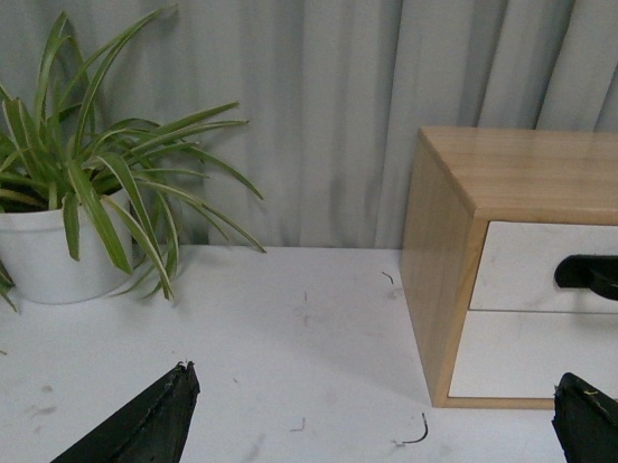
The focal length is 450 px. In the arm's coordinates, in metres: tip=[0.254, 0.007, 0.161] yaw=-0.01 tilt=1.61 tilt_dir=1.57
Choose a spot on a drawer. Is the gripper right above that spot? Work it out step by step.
Drawer: pixel (520, 268)
Spot straight below the gripper: below the image
Offset right in the image ~ 0.142 m
Offset up in the image ~ 0.228 m
Image right, in the arm's axes = (cos(yaw), sin(yaw)) = (cos(-0.01), sin(-0.01)) = (1.000, -0.010)
Image up, in the arm's axes = (-sin(yaw), cos(yaw)) = (0.010, 1.000)
Move = offset right * image right + offset up * image up = 0.142 * (1.000, -0.010) + 0.228 * (0.010, 1.000) = (0.144, 0.227) m
Target = tip + move = (0.254, 0.007) + (0.144, 0.227) = (0.398, 0.234) m
Distance to move = sqrt(0.144**2 + 0.227**2) = 0.269 m
Lined up (within 0.02 m)? 0.269 >= 0.02, so no
